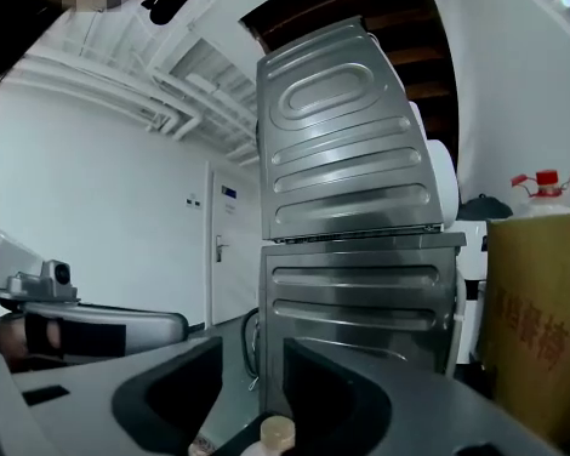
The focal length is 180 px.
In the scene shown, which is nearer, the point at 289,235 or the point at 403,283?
the point at 403,283

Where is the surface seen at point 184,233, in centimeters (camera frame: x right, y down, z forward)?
(-105.3, 4.2, 175.3)

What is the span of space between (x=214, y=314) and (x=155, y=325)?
217.9 cm

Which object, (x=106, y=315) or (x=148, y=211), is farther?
(x=148, y=211)

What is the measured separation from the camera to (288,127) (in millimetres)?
560

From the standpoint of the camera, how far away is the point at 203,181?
2052 millimetres

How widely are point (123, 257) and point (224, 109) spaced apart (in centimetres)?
170.1

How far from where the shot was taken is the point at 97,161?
1.057 meters

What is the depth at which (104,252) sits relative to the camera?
1050 millimetres

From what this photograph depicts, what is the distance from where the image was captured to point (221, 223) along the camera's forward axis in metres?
2.203

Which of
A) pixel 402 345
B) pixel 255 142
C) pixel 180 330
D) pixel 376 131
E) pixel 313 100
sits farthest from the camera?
pixel 255 142

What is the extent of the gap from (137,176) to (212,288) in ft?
4.752

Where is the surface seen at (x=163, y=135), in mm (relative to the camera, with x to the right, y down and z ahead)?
(-1282, -1060, 1641)

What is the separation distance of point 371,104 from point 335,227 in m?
0.348

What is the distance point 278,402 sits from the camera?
435 mm

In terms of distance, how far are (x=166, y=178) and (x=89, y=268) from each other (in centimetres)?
114.1

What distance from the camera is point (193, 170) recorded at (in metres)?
1.946

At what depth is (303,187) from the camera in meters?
0.511

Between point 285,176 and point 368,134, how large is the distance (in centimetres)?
25.2

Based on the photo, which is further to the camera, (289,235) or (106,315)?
(289,235)

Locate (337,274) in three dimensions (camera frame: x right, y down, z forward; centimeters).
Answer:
(13.0, 11.1, 43.6)

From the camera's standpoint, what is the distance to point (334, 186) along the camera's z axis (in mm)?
470

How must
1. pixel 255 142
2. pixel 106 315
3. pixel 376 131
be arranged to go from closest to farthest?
pixel 106 315
pixel 376 131
pixel 255 142
